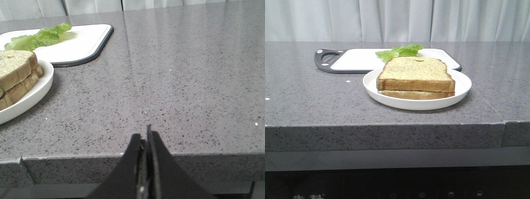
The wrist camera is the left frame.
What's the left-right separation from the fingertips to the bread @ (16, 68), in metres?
left 0.167 m
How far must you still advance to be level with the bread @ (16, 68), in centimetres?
17.9 cm
